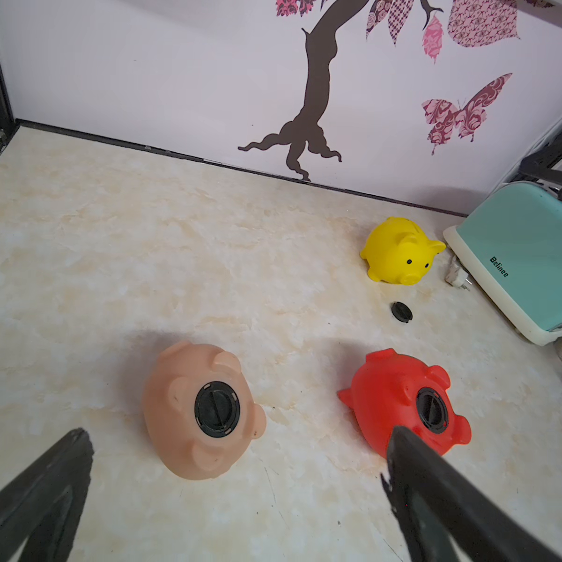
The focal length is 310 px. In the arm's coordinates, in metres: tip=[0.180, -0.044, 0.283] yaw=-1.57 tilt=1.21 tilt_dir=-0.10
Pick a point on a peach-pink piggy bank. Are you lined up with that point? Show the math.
Peach-pink piggy bank: at (200, 413)
Where the gripper would land if lowered vertically: (164, 530)
Gap right in the picture ~ 0.014 m
Gap up in the picture ~ 0.070 m
Picture right, in the arm's axes = (cos(yaw), sin(yaw)) = (cos(-1.57), sin(-1.57)) = (0.001, -1.000)
Picture up, in the arm's axes = (-sin(yaw), cos(yaw)) = (1.000, 0.001)
Move = gap right * picture right + gap up * picture up = 0.014 * (0.001, -1.000) + 0.070 * (1.000, 0.001) = (0.070, -0.014) m
Goal = tip + move = (0.180, -0.044) + (0.070, -0.014) = (0.250, -0.058) m
Length of the move = sqrt(0.070**2 + (-0.014)**2) = 0.071 m
Lined up (within 0.02 m)? 0.071 >= 0.02, so no
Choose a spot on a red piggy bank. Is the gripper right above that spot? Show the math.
Red piggy bank: at (391, 395)
Where the gripper would land if lowered vertically: (164, 530)
Gap right in the picture ~ 0.224 m
Gap up in the picture ~ 0.108 m
Picture right, in the arm's axes = (cos(yaw), sin(yaw)) = (cos(-1.57), sin(-1.57)) = (0.001, -1.000)
Picture up, in the arm's axes = (-sin(yaw), cos(yaw)) = (1.000, 0.001)
Move = gap right * picture right + gap up * picture up = 0.224 * (0.001, -1.000) + 0.108 * (1.000, 0.001) = (0.108, -0.224) m
Goal = tip + move = (0.180, -0.044) + (0.108, -0.224) = (0.288, -0.268) m
Length of the move = sqrt(0.108**2 + (-0.224)**2) = 0.249 m
Lined up (within 0.02 m)? 0.249 >= 0.02, so no
